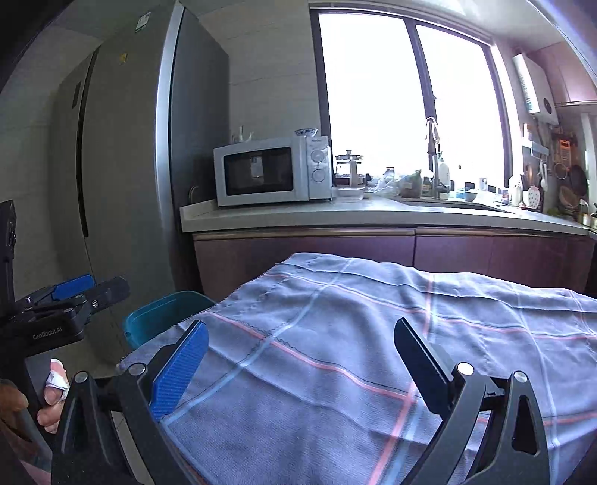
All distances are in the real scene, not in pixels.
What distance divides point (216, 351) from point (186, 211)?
61.1cm

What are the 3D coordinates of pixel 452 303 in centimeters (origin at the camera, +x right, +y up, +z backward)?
(23.1, -6.9, -28.7)

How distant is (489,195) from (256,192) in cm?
136.4

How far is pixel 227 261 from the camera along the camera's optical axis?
73.4 cm

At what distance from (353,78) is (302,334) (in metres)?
1.464

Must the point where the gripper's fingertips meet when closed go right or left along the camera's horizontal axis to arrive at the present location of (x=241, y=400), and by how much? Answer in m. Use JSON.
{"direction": "left", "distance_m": 0.054}

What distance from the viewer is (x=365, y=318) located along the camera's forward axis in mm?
283

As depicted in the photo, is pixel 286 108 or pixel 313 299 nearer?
pixel 313 299

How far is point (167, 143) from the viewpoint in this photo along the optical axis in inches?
23.34

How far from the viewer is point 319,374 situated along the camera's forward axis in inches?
7.96

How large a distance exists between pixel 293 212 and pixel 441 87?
1.437 metres

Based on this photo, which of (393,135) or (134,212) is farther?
(393,135)

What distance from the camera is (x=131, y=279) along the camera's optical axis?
0.698m

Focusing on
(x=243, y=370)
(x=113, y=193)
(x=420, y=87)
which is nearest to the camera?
(x=243, y=370)

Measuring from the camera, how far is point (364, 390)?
0.177m

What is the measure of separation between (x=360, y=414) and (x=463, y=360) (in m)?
0.134

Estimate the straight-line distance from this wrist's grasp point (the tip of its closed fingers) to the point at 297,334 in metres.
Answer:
0.144

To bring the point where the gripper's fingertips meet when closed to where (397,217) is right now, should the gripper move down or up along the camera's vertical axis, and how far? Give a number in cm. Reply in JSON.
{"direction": "up", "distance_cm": 15.8}

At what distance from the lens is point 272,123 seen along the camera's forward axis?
108.0cm

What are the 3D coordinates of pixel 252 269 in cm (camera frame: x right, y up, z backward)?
(-15.3, -3.6, -73.3)

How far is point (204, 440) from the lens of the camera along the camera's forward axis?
0.128m

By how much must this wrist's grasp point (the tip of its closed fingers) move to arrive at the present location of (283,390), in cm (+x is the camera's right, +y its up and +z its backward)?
(-1.6, -8.5, -5.6)

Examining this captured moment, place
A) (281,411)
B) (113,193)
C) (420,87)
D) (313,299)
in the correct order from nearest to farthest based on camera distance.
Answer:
(281,411) → (313,299) → (113,193) → (420,87)

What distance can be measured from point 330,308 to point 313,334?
0.056 m

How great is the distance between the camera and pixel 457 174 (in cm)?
102.4

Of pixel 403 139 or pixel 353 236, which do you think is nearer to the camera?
pixel 353 236

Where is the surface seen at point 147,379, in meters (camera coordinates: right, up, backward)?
(-0.056, -0.044, -0.062)
